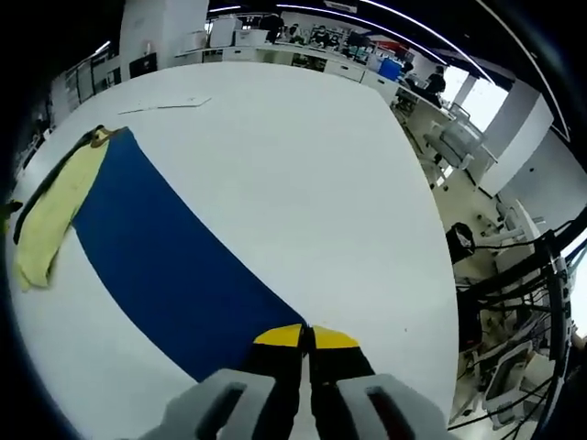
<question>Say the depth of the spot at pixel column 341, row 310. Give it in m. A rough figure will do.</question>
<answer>0.13 meters</answer>
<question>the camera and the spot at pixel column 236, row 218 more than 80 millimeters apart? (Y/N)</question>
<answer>Y</answer>
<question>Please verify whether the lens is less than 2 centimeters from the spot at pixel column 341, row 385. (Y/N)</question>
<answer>N</answer>
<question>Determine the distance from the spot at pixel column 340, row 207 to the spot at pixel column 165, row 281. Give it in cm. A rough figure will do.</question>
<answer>16 centimeters</answer>
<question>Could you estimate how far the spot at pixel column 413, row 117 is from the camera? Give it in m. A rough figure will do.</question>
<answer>2.43 meters</answer>
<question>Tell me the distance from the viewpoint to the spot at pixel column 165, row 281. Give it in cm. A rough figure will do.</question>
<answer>11 centimeters</answer>
